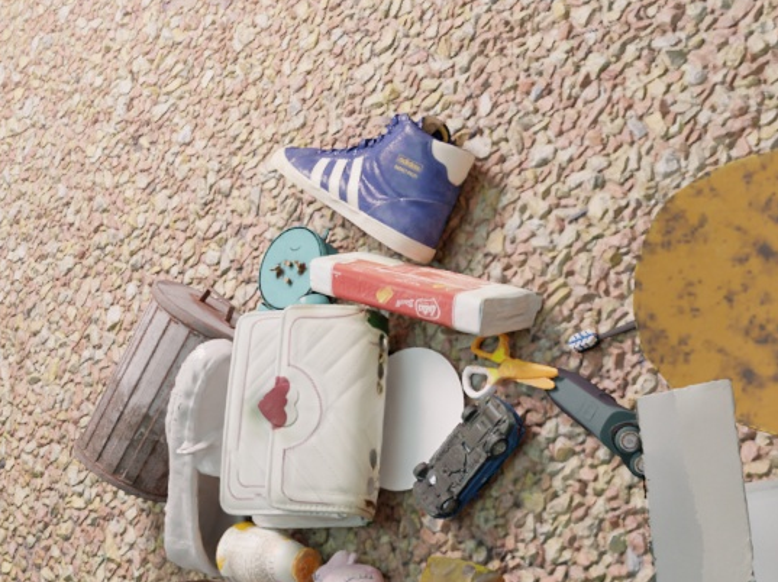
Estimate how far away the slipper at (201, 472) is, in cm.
129.4
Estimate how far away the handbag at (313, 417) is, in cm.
122.4
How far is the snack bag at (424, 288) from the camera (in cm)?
120.9
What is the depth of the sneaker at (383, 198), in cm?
127.5
